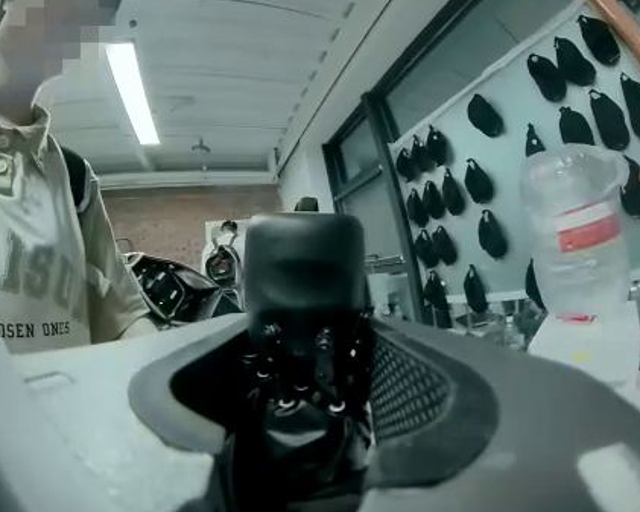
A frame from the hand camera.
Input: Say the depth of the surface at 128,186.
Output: 250 cm
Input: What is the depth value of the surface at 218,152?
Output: 279 cm
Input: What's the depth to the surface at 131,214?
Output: 262 cm
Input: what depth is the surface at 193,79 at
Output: 146 cm
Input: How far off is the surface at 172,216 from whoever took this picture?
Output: 283 cm
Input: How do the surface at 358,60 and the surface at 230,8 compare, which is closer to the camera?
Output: the surface at 230,8
